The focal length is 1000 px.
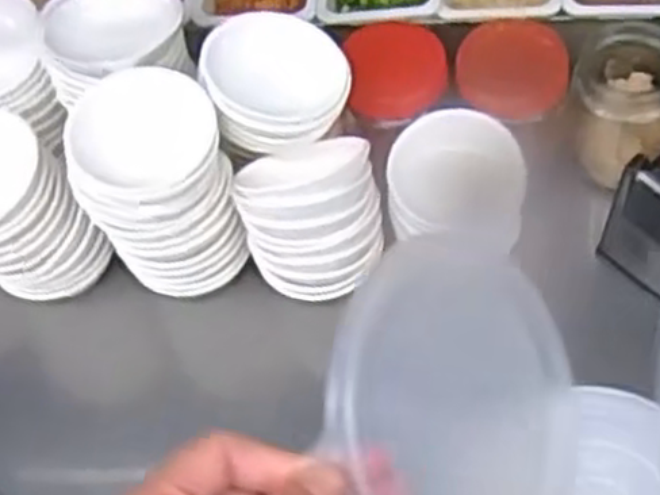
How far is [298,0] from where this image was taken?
63.1cm

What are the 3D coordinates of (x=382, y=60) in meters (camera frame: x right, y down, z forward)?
(0.030, -0.106, 0.573)

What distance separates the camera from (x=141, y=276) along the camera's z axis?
0.60 m

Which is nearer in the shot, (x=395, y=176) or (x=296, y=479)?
(x=296, y=479)

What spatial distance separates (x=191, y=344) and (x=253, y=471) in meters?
0.30

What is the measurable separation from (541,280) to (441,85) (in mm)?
151

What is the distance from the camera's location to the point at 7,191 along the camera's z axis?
572 millimetres

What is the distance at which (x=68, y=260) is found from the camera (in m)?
0.59

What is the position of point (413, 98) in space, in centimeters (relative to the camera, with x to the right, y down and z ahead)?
(4.8, -8.5, 57.0)

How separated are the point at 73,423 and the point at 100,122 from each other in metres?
0.17

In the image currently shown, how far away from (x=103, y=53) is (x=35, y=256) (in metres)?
0.12

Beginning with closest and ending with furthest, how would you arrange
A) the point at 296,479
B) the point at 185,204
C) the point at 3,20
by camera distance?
1. the point at 296,479
2. the point at 185,204
3. the point at 3,20

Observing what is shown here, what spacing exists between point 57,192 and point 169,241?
0.06 meters

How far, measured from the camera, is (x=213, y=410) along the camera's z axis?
62.3 centimetres

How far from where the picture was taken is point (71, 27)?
1.856ft

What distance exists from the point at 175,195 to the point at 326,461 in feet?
0.79

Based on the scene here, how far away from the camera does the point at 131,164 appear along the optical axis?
53.1cm

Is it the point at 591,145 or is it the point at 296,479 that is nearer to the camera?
the point at 296,479

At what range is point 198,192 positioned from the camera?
0.54 meters

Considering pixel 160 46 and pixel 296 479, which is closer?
pixel 296 479

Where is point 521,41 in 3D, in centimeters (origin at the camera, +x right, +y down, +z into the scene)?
(11.0, -11.8, 56.8)

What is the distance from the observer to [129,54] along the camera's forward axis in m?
0.56

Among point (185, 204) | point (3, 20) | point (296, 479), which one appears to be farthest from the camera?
point (3, 20)
